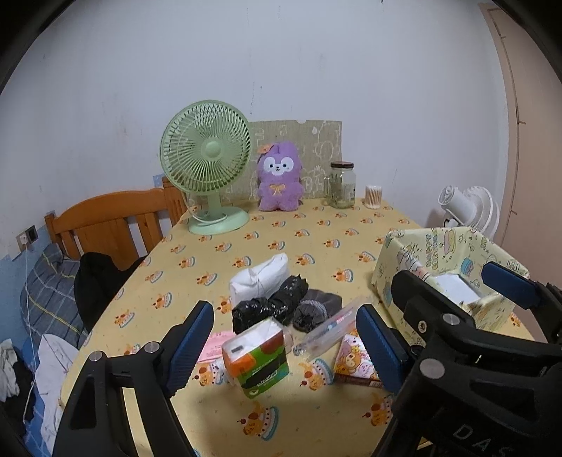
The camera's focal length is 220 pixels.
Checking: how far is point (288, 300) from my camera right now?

roughly 23.9 centimetres

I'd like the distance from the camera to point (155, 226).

roughly 72.4 centimetres

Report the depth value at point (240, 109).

roughly 58.9 centimetres

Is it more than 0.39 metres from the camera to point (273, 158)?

yes

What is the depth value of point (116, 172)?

roughly 62.3 centimetres

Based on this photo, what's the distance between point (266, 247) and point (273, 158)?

roughly 31.8 centimetres

